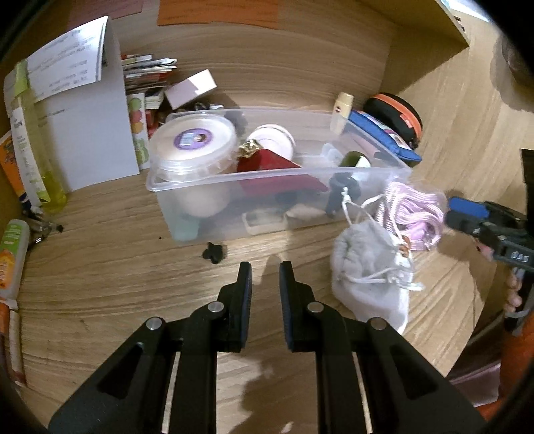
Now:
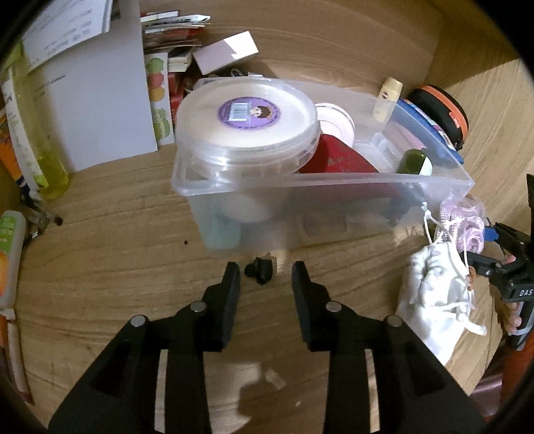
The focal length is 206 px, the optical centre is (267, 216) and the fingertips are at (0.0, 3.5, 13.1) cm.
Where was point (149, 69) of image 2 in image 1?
[130, 107]
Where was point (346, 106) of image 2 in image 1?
[290, 125]
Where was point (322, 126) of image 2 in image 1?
[262, 143]
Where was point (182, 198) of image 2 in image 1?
[157, 206]
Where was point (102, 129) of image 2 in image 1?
[95, 156]
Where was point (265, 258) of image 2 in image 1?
[216, 244]
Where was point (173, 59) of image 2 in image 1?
[149, 99]
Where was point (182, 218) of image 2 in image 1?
[157, 222]
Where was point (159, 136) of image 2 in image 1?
[140, 161]
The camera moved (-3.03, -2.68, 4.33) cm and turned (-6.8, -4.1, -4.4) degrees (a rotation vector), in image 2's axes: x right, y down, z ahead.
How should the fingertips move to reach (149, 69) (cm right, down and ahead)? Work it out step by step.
Match in image 1: (130, 107)
Lens distortion: too large to triangulate
Depth by eye ≈ 13.7 cm
Right of the camera ≈ -11.4 cm
Down from the camera ≈ -14.3 cm
From the fingertips = (right, down, depth) - fingertips = (-11.4, -14.3, 13.7) - (0.0, 3.5, 13.1) = (-11.4, -17.8, 0.6) cm
Would the fingertips close on that exact spot? no
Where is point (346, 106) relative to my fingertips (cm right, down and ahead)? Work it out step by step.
Match in image 1: (290, 125)
Lens distortion: too large to triangulate
Depth by eye ≈ 21.7 cm
Right of the camera ≈ 9.9 cm
Down from the camera ≈ -13.6 cm
From the fingertips = (right, down, depth) - fingertips = (9.9, -13.6, 21.7) - (0.0, 3.5, 13.1) = (9.9, -17.1, 8.6) cm
Would the fingertips close on that exact spot? no
